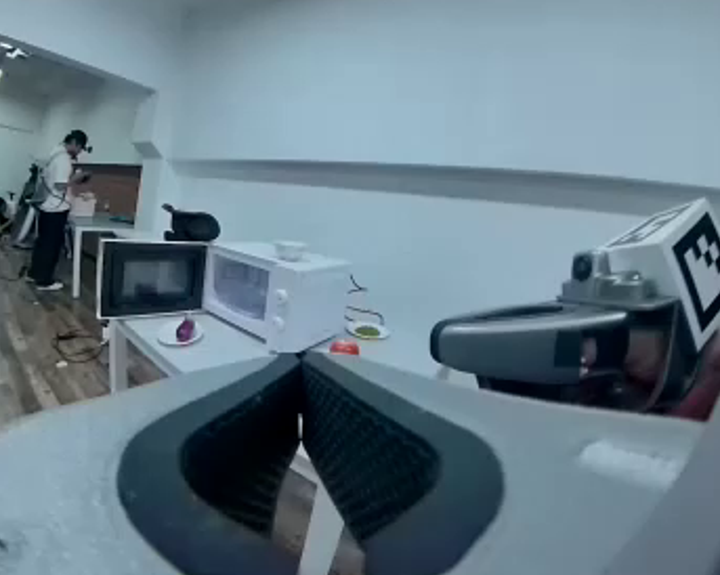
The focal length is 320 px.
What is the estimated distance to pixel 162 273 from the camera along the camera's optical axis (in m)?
0.93

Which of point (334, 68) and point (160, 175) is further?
point (160, 175)

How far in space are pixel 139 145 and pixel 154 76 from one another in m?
0.71

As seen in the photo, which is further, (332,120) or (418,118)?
(332,120)

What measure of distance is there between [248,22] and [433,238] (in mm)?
2277

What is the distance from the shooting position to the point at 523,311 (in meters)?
0.22

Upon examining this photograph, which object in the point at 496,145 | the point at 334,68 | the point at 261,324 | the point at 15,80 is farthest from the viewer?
the point at 15,80

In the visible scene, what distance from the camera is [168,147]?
246.3 cm

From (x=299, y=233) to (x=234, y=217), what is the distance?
653 mm

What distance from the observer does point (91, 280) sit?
10.143ft

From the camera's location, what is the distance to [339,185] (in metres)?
1.96

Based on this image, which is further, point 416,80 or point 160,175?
point 160,175

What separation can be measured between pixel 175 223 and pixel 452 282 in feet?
4.93

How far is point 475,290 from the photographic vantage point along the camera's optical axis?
176.4 cm

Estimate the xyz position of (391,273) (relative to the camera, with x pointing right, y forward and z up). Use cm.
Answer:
(18.8, 192.9, 7.8)

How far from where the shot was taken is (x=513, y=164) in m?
1.46

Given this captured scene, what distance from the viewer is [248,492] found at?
0.09 meters

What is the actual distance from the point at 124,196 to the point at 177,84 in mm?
1583

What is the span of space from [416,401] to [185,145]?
119.43 inches

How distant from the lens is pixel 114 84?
2.74 m

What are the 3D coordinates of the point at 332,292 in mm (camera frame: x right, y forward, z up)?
(-85, 1019, -18)

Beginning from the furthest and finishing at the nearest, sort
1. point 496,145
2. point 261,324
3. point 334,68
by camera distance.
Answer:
point 334,68, point 496,145, point 261,324

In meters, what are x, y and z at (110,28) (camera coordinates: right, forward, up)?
(-2.081, 1.547, 2.080)
